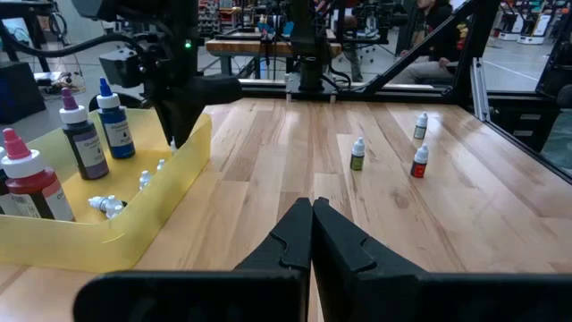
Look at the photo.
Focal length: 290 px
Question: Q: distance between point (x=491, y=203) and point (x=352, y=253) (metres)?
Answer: 0.388m

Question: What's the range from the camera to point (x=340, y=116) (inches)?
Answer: 25.1in

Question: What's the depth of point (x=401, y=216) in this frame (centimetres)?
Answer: 33.8cm

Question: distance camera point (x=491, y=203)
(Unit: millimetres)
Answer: 366mm

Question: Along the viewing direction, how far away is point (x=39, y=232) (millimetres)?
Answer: 243mm

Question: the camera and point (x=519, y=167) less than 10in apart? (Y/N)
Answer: N

